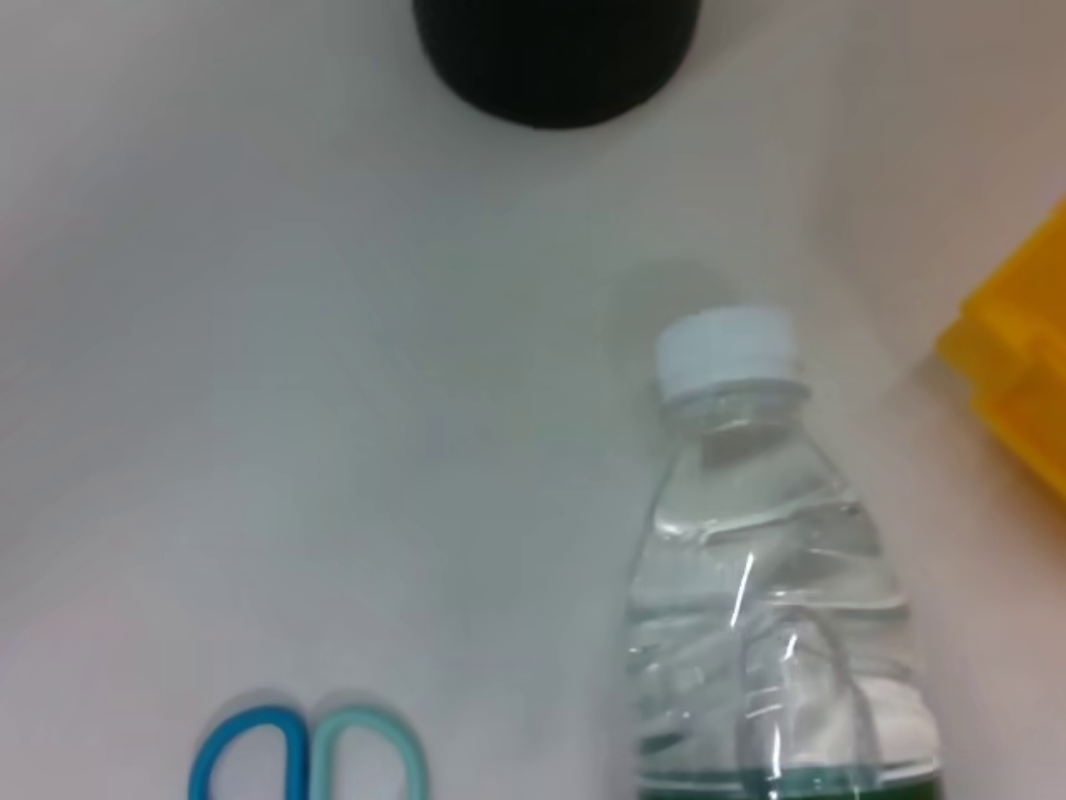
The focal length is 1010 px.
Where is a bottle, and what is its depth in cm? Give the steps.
Pixel: (538, 62)
Edge pixels: (432, 64), (680, 64)
Size in pixels = 680 - 432 = 248 px
True size ~ 6.6 cm
Depth = focal length * true size / size in pixels = 1010 * 6.6 / 248 = 26.9 cm
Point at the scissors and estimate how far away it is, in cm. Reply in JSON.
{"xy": [308, 754], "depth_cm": 23.0}
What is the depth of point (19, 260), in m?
0.27
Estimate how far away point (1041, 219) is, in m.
0.26
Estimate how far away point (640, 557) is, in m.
0.24
